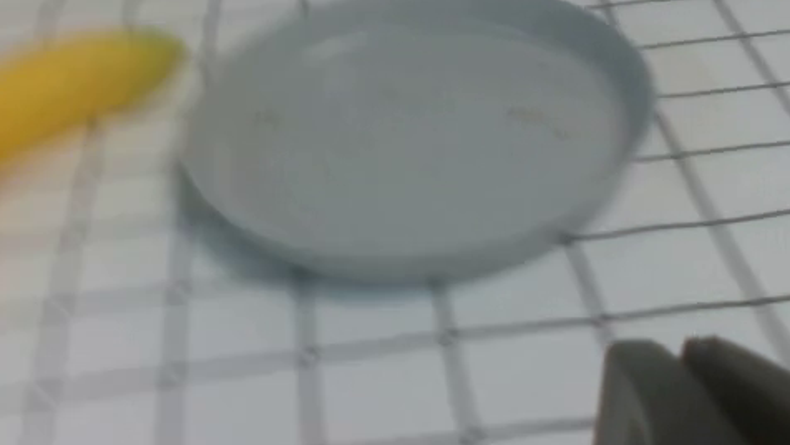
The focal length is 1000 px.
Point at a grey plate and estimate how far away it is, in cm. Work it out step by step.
Position in the image: (422, 132)
Opposite edges: (181, 156), (652, 109)
Size in the image = sqrt((652 - 181)^2 + (156 - 109)^2) = 473 px
Real size: about 18.8 cm
Depth = focal length * real size / size in the image = 1000 * 18.8 / 473 = 39.7 cm
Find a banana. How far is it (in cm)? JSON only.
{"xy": [35, 93], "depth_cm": 44.6}
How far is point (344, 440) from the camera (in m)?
0.316
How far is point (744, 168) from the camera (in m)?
0.374
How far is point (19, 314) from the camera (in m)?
0.396
